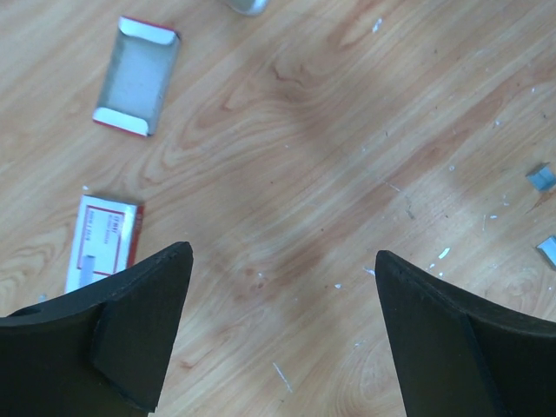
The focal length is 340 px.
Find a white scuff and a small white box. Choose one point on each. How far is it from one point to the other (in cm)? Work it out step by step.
White scuff: pixel (276, 368), depth ~ 22.4 cm
Small white box: pixel (109, 223), depth ~ 21.7 cm
Difference in the image plane ~ 14.5 cm
Depth difference = 22.4 - 21.7 = 0.7 cm
Distance = sqrt(difference in the image plane**2 + depth difference**2) = sqrt(14.5**2 + 0.7**2) = 14.5 cm
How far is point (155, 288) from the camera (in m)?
0.110
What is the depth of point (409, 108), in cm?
21.6
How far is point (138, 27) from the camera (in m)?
0.218
